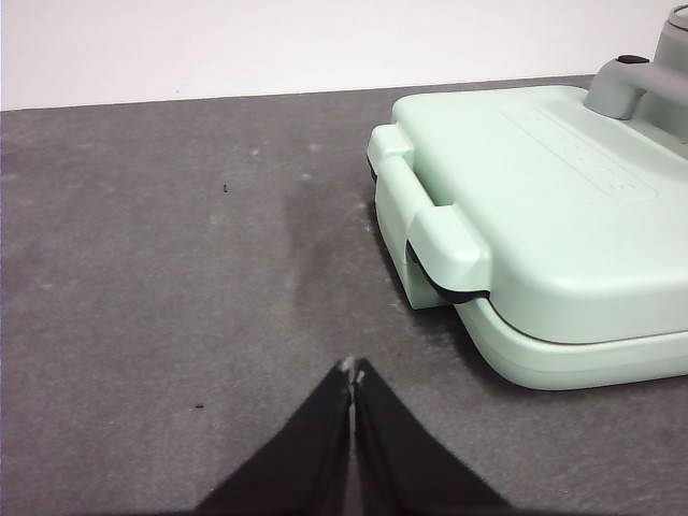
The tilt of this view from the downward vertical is 54 deg.
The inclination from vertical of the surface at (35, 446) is 90 deg.
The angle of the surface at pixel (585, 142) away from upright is 88 deg.
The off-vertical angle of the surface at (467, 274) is 15 deg.
